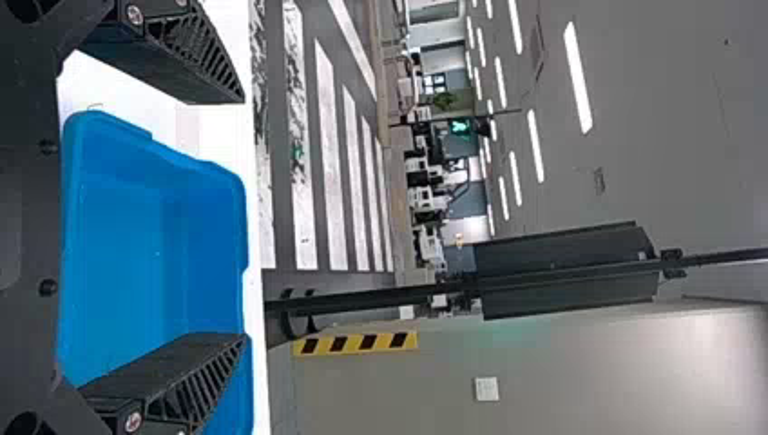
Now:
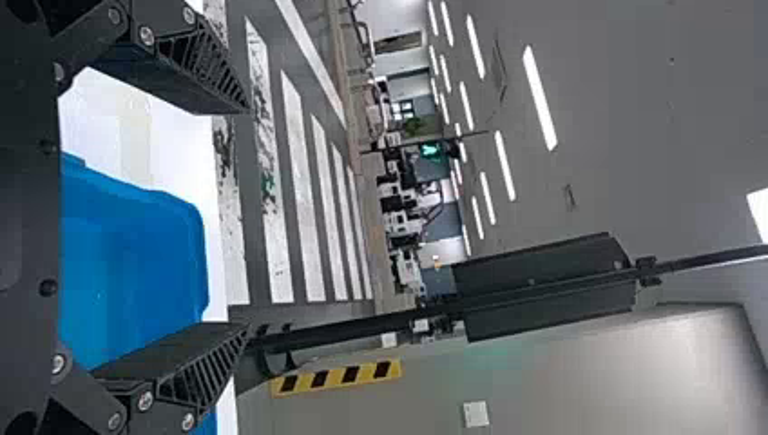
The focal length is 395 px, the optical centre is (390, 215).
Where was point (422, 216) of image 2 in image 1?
[448, 193]
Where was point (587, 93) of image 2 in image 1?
[629, 75]
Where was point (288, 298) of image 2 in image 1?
[312, 265]
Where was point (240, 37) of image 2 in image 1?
[275, 6]
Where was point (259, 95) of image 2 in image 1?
[293, 64]
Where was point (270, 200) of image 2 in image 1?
[299, 169]
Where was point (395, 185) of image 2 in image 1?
[422, 161]
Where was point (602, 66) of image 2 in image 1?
[648, 46]
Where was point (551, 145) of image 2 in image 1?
[585, 129]
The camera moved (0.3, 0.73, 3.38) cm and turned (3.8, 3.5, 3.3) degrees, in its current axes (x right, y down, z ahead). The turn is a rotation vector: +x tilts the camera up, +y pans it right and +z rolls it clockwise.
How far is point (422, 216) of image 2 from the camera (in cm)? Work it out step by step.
Same point in image 1: (448, 193)
Lens distortion: small
Corrected for the turn = (448, 193) rotated by (-3.8, -3.5, -3.3) degrees = (423, 217)
Parallax in x = 423 − 422 = 1 px, too small to triangulate
Estimated depth ≈ 801.9 cm
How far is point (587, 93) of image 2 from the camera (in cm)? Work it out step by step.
Same point in image 1: (629, 75)
Lens distortion: small
Corrected for the turn = (629, 75) rotated by (-3.8, -3.5, -3.3) degrees = (585, 96)
Parallax in y = 96 − 93 = 3 px, too small to triangulate
Estimated depth ≈ 347.8 cm
